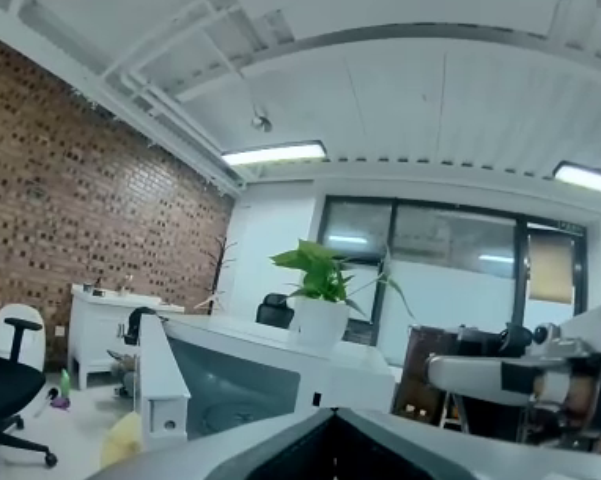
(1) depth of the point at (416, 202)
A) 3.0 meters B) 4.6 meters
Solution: A) 3.0 meters
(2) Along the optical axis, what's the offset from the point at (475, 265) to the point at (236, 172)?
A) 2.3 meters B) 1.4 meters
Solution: B) 1.4 meters
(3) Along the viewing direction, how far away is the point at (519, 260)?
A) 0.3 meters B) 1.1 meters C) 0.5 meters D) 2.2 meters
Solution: D) 2.2 meters
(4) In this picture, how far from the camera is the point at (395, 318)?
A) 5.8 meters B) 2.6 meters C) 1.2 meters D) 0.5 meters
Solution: B) 2.6 meters
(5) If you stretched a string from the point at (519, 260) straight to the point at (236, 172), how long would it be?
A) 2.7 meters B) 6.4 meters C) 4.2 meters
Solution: C) 4.2 meters
